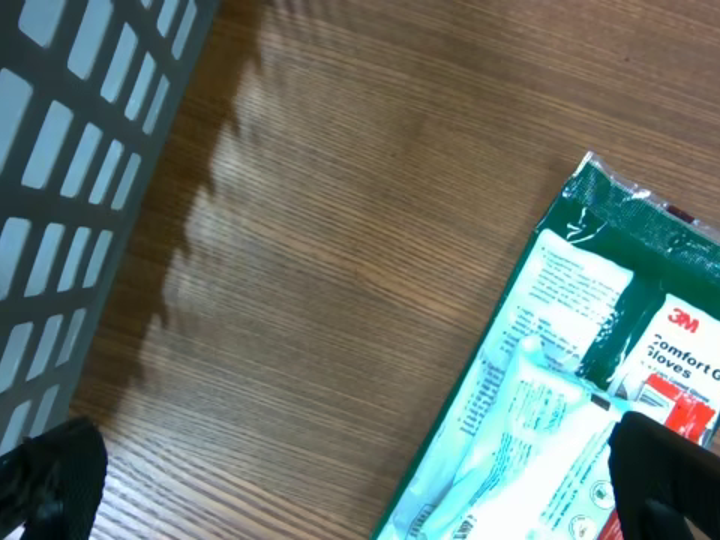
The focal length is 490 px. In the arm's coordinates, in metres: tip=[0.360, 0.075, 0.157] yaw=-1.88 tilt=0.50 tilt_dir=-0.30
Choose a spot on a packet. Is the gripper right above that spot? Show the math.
Packet: pixel (648, 302)
Spot straight below the gripper: (357, 346)
Gap right in the image ≈ 0.151 m
Gap up in the image ≈ 0.025 m
Image right, in the arm's axes = (cos(yaw), sin(yaw)) = (cos(-1.88), sin(-1.88)) = (-0.304, -0.953)
Image up, in the arm's axes = (-sin(yaw), cos(yaw)) = (0.953, -0.304)
Move = gap right * image right + gap up * image up = 0.151 * (-0.304, -0.953) + 0.025 * (0.953, -0.304) = (-0.022, -0.152) m
Goal = tip + move = (0.360, 0.075) + (-0.022, -0.152) = (0.338, -0.077) m
Distance to move = sqrt((-0.022)^2 + (-0.152)^2) = 0.154 m
Lined up (within 0.02 m)? 0.154 >= 0.02, so no
